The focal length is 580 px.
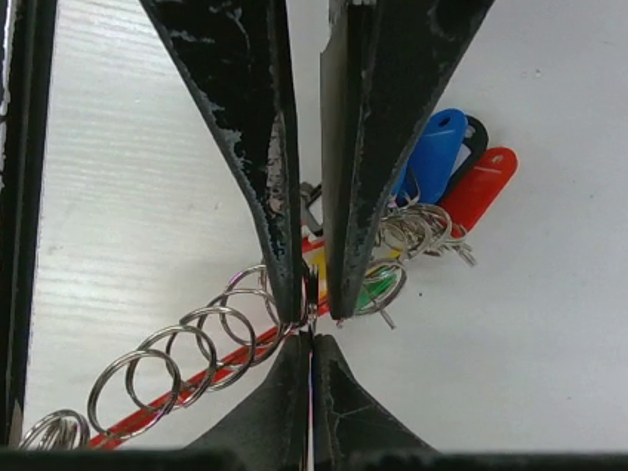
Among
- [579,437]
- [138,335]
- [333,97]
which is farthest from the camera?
[579,437]

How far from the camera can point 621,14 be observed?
24.3 cm

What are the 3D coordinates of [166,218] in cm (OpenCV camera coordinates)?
(-5.9, -0.6, 23.3)

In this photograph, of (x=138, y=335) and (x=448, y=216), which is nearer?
(x=448, y=216)

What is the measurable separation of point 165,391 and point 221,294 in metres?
0.05

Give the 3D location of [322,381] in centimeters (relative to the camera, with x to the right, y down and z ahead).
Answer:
(0.2, 2.7, 10.7)

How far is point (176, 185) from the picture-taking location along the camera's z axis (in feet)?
0.76

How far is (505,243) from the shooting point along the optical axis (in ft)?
0.81

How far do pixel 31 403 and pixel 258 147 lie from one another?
0.20 metres

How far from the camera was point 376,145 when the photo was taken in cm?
9.7

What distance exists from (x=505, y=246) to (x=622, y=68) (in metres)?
0.09

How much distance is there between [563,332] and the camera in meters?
0.25

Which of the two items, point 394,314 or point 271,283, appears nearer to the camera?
point 271,283

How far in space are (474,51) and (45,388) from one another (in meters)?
0.22

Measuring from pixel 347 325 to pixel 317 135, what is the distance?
0.08m

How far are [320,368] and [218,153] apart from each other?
0.451 ft

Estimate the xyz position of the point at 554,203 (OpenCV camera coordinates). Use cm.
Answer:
(10.3, -1.3, 24.8)

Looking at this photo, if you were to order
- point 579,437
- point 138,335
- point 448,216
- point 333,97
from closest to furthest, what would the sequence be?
point 333,97 < point 448,216 < point 138,335 < point 579,437

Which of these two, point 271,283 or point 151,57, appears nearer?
point 271,283

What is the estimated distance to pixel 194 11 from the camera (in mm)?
75

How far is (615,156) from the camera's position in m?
0.25

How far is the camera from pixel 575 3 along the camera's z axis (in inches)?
9.48

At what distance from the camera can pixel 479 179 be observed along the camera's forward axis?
226 mm
